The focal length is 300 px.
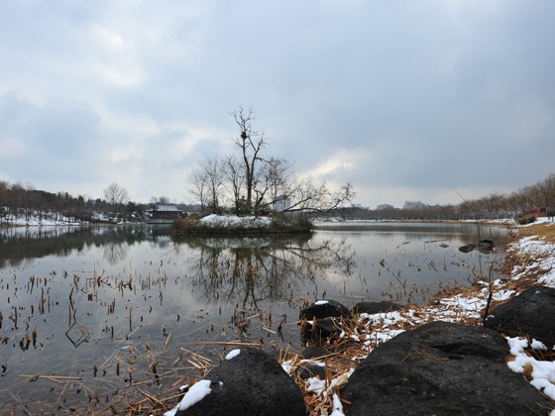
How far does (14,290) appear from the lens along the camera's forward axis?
1066 cm

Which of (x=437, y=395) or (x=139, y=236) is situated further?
(x=139, y=236)

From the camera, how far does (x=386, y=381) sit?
319cm

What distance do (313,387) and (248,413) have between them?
1.14 metres

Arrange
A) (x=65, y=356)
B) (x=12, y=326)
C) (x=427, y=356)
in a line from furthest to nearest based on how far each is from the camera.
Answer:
(x=12, y=326), (x=65, y=356), (x=427, y=356)

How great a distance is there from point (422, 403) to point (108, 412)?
4029 millimetres

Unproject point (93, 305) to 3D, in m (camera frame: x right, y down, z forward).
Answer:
(-5.54, 2.96, 9.25)

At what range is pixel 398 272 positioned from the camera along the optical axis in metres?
13.2

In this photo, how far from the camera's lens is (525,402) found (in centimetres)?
277

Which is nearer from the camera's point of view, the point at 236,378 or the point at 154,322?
the point at 236,378

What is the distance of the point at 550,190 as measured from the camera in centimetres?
5923

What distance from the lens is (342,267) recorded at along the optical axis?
14.8 metres

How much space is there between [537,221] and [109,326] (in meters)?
54.6

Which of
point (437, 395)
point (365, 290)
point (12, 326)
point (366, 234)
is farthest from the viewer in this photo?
point (366, 234)

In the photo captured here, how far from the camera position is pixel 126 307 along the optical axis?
9.11m

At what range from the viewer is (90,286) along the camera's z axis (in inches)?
455

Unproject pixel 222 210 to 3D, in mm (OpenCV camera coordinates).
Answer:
(-7796, 428, 43381)

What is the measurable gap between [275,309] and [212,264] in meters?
8.22

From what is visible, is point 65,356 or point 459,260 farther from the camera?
point 459,260

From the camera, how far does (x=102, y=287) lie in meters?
11.6

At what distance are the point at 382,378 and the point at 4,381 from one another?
590 cm

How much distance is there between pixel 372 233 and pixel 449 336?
131 ft

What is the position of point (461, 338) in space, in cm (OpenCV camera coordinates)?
(238, 169, 387)
